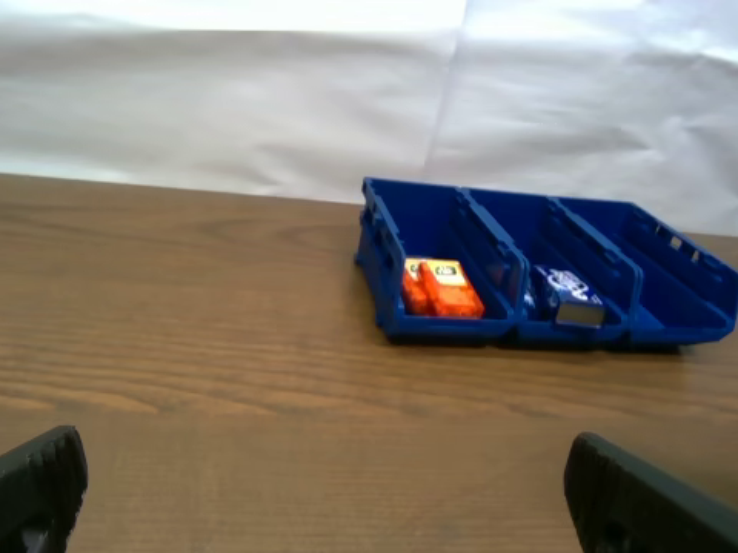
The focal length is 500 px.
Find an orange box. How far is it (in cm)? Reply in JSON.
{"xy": [454, 300], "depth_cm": 38.5}
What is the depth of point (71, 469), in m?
0.10
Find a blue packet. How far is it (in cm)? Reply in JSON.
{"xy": [569, 301], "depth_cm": 37.5}
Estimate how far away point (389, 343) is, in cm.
39.7
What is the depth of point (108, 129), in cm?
53.6
